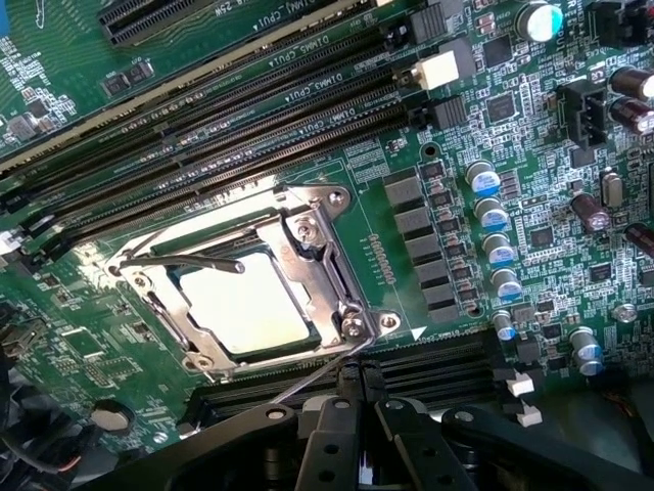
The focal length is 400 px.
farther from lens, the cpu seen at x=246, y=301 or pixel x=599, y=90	cpu seen at x=246, y=301
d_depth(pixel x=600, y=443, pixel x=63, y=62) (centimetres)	4
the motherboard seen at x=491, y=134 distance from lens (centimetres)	12
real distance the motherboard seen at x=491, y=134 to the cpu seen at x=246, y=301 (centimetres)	10
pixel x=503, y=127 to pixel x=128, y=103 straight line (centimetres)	11
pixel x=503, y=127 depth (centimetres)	11
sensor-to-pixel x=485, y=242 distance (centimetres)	13
